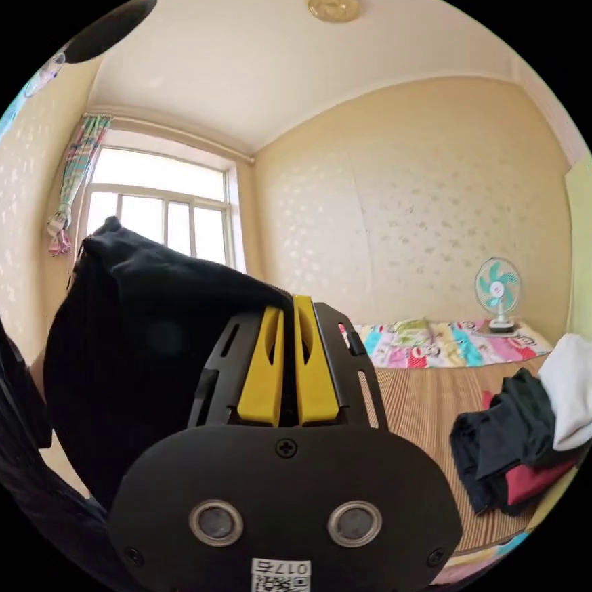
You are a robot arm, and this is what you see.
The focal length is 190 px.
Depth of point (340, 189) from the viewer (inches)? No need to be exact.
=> about 77 in
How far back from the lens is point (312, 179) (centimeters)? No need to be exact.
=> about 213 cm
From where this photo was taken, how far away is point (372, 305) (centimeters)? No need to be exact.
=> about 186 cm
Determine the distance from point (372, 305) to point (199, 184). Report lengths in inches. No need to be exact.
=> about 108 in
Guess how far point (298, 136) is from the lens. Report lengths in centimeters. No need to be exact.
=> about 216 cm
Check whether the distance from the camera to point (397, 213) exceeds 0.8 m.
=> yes
